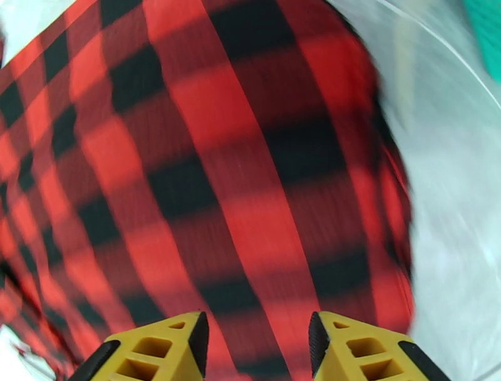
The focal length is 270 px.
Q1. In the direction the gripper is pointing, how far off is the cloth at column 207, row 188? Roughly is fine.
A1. Roughly 8 centimeters.

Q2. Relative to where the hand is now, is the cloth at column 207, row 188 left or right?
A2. Left.

